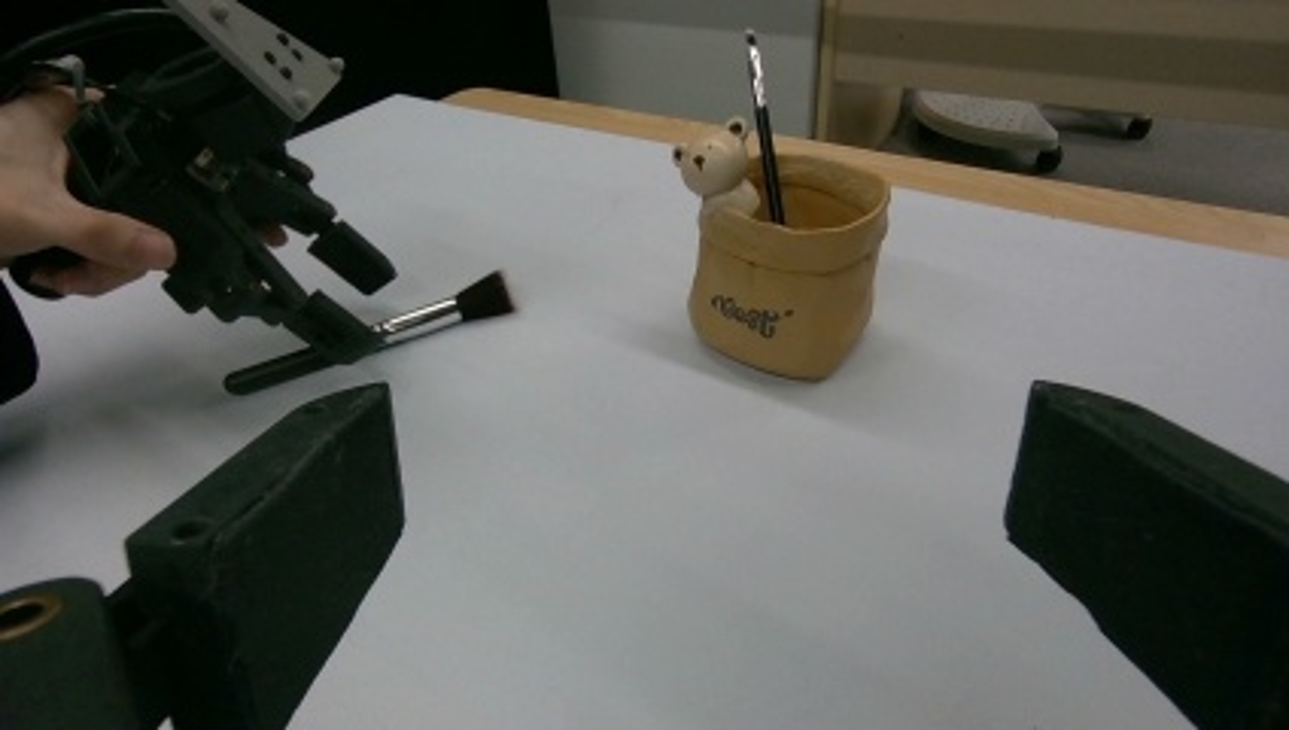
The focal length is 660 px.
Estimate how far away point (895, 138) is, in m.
1.94
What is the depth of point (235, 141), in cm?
25.9
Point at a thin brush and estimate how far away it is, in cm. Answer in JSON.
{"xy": [481, 302], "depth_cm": 35.0}
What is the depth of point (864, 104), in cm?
169.4
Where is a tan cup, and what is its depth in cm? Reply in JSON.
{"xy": [779, 296], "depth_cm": 26.8}
